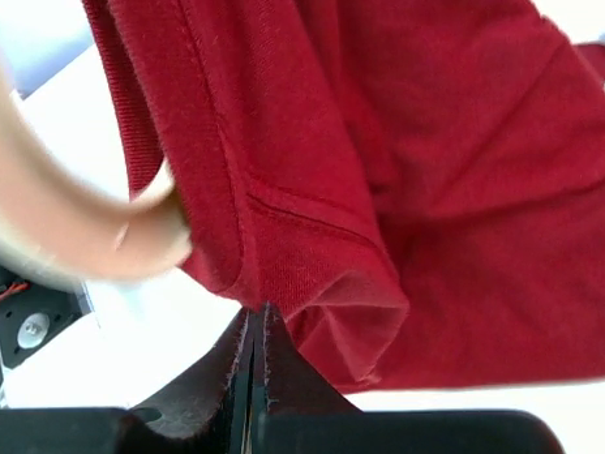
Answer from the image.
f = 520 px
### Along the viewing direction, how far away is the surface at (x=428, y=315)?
Roughly 10.9 inches.

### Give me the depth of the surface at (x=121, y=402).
Roughly 12.8 inches.

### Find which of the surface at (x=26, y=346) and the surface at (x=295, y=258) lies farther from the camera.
The surface at (x=26, y=346).

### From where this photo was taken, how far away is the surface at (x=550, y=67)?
Roughly 11.2 inches.

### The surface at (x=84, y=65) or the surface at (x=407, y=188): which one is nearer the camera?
The surface at (x=407, y=188).

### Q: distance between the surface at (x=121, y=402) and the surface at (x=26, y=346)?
Roughly 4.5 inches.

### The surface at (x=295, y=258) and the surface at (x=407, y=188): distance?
Roughly 5.6 inches.

